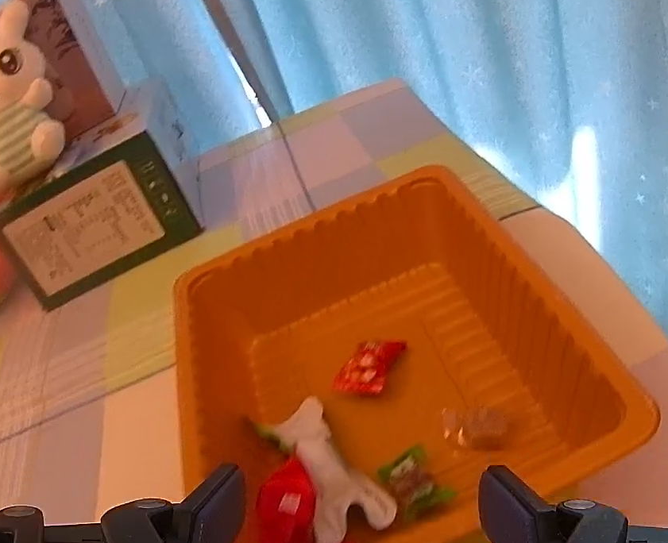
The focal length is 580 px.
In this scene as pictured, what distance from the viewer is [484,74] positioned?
2.622 feet

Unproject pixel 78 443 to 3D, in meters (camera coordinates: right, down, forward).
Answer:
(-0.203, 0.130, 0.426)

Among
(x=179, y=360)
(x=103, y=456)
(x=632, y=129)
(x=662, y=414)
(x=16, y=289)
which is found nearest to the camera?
(x=662, y=414)

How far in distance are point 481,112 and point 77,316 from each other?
61.0 cm

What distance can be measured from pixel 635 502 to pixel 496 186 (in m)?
0.31

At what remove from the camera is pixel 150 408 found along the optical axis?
1.404 feet

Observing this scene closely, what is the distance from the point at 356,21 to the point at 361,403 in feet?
1.96

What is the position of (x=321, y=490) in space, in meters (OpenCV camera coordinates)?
(-0.007, 0.112, 0.292)

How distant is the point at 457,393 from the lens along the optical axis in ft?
1.14

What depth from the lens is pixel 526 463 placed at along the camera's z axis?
0.29 metres

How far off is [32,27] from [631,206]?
90.6 cm

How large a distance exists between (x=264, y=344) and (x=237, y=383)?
5.5 centimetres

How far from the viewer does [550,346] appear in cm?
29.3

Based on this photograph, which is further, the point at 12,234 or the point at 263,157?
the point at 263,157

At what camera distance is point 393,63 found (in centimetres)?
80.1

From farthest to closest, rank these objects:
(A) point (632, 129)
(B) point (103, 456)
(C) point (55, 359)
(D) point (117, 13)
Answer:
(A) point (632, 129), (D) point (117, 13), (C) point (55, 359), (B) point (103, 456)

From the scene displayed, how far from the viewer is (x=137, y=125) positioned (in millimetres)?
557

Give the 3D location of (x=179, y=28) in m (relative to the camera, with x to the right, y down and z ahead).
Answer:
(-0.201, -0.321, 0.720)

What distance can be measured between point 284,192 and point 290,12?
0.34 m

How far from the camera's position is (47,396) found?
0.49m

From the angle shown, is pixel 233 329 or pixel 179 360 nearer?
pixel 179 360

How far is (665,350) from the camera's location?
0.31 meters
